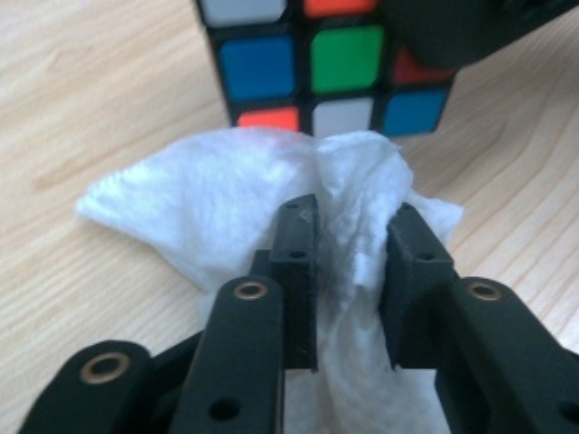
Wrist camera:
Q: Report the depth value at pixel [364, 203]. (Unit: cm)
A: Close to 8.3 centimetres.
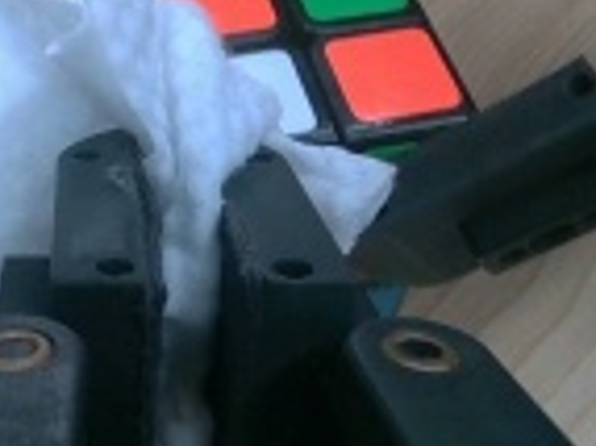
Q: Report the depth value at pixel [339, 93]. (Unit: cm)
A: Close to 12.3 centimetres.
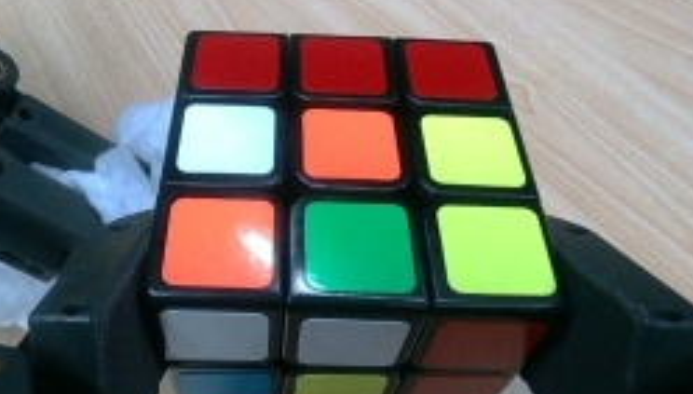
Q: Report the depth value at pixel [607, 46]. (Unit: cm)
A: Close to 24.9 centimetres.
